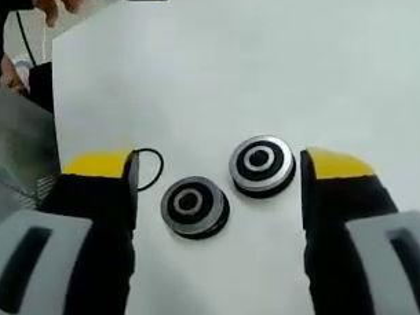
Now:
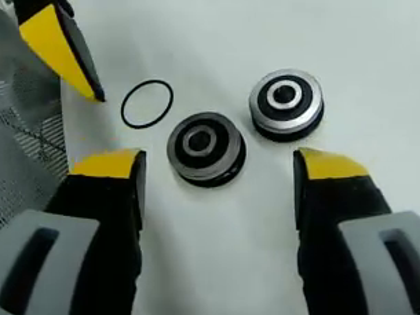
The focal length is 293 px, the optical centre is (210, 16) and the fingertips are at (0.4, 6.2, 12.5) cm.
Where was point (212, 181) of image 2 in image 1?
[201, 234]
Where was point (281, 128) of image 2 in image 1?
[258, 187]
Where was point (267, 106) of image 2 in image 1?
[245, 169]
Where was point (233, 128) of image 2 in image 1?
[216, 190]
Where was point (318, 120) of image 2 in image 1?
[291, 177]
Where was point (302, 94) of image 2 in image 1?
[274, 156]
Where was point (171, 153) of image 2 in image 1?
[164, 212]
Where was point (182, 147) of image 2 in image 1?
[173, 207]
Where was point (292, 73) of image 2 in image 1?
[265, 139]
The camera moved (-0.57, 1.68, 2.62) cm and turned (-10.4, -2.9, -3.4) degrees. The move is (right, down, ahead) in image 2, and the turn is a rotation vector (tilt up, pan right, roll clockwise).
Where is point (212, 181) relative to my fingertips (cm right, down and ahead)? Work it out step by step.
Same point in image 1: (201, 234)
Lens distortion: too large to triangulate
Depth ≈ 13.6 cm
Right of the camera ≈ 0.1 cm
Down from the camera ≈ 8.6 cm
Offset = (right, down, depth) − fingertips = (0.1, 8.6, 13.6) − (0.4, 6.2, 12.5) = (-0.3, 2.4, 1.1) cm
Is that point where the fingertips would close? no
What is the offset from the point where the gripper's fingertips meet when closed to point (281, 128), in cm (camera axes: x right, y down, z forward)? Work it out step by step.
Same point in image 1: (258, 187)
Lens distortion: significant, but it mostly cancels in the depth
Without the rotation = (258, 187) rotated by (10.4, 2.9, 3.4) degrees = (261, 126)
Shift in x = 261 − 281 = -20 px
Pixels from centre = 261 − 210 = 51 px
Depth = (focal length × move right − pixels from centre × move ahead) ÷ shift = (293 × (-0.57) − 51 × 2.62) ÷ (-20) = (-167.01 − 133.62) ÷ (-20) = -300.63 ÷ (-20) = 15.0 cm
Right of the camera ≈ 3.9 cm
Down from the camera ≈ 6.2 cm
Offset = (right, down, depth) − fingertips = (3.9, 6.2, 15.0) − (0.4, 6.2, 12.5) = (3.5, 0.0, 2.5) cm
Is that point where the fingertips would close? no
